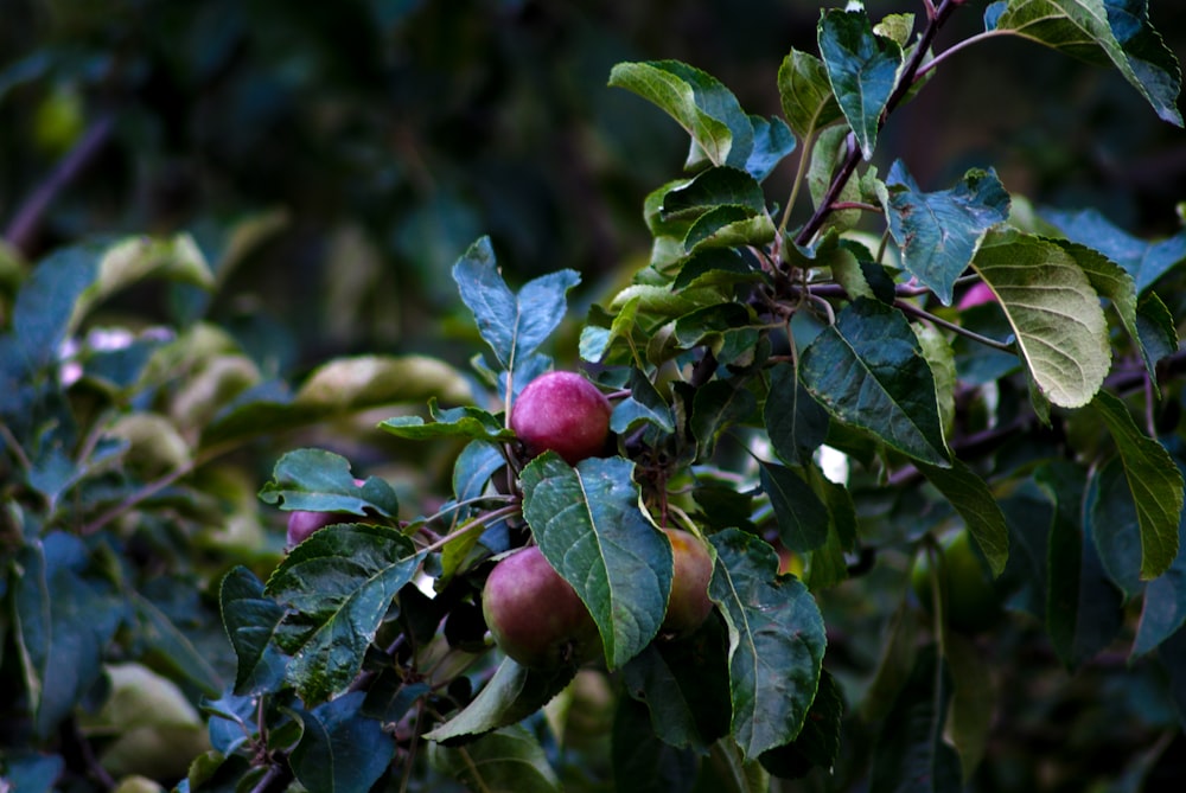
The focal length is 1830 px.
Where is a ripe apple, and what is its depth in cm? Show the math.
Location: (537, 613)
Edge pixels: (495, 566), (582, 663)
Size in pixels = √((582 - 495)² + (663 - 566)²) = 130 px
Physical size ≈ 5.5 cm
Distance = focal length × physical size / size in pixels = 1830 × 5.5 / 130 = 77.4 cm
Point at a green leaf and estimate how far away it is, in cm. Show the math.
Location: (766, 640)
Edge pixels: (747, 534), (780, 744)
Size in pixels = √((780 - 747)² + (744 - 534)²) = 213 px
Physical size ≈ 8.9 cm
Distance = focal length × physical size / size in pixels = 1830 × 8.9 / 213 = 76.5 cm
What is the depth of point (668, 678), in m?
0.818
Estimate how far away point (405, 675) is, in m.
0.847
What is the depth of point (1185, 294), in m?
1.021
